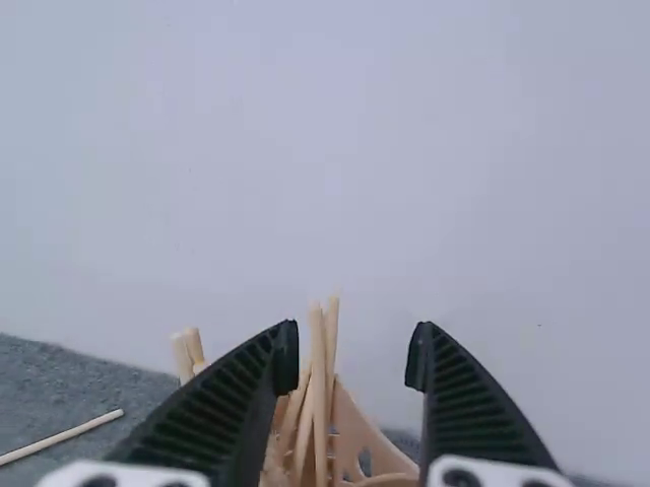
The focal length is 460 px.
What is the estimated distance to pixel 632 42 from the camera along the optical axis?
0.763 ft

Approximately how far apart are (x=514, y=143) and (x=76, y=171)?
0.291m

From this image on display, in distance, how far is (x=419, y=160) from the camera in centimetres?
27.7

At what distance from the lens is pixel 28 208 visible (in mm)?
354

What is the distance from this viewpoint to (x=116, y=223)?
1.131 feet

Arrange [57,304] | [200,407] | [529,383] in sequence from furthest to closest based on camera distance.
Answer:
[57,304] > [529,383] > [200,407]

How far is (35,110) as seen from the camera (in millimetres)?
313

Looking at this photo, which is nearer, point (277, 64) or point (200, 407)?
point (200, 407)

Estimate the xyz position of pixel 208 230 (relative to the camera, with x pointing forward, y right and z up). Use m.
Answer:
(0.331, -0.079, 0.005)

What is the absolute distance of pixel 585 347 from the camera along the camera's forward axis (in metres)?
0.314

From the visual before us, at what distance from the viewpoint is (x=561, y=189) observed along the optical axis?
0.269m

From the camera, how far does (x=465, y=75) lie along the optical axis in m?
0.251

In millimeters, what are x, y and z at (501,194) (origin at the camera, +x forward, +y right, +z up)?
(277, 109, 26)

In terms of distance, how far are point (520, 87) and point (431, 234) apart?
0.327 feet

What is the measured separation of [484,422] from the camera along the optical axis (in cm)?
8.7

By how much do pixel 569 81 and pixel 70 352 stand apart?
422 millimetres

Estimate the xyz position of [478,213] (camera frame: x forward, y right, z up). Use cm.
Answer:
(28.5, 9.8, 1.5)

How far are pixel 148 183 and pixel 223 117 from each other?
0.255 feet

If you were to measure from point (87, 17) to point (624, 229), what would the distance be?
34.3 centimetres

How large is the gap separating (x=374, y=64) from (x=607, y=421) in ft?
1.004

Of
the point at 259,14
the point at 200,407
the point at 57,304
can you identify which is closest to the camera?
the point at 200,407

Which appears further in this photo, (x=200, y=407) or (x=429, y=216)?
(x=429, y=216)
